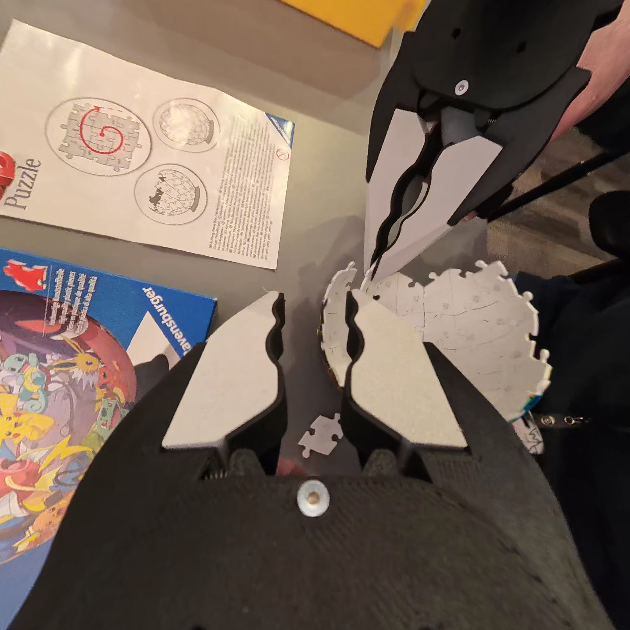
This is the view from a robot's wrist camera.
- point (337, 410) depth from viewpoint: 0.220 m
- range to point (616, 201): 0.278 m
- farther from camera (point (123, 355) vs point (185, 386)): Point (123, 355)
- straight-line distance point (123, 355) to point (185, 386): 0.089 m
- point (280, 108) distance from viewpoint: 0.250 m
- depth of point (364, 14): 0.270 m
